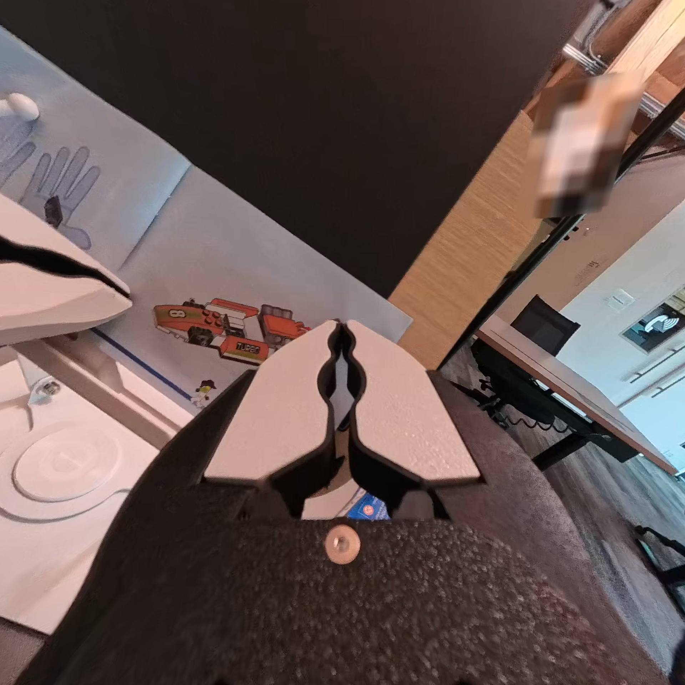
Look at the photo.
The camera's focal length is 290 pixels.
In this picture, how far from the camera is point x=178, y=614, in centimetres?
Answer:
4.2 cm.
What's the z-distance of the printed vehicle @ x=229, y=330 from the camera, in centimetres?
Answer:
14.2 cm.
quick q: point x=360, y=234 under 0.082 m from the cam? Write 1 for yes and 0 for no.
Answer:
0
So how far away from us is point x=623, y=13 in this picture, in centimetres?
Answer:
230.5 cm.
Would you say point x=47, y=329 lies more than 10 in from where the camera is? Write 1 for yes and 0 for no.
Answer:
0
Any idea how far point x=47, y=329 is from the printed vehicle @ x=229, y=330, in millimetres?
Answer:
64 mm.
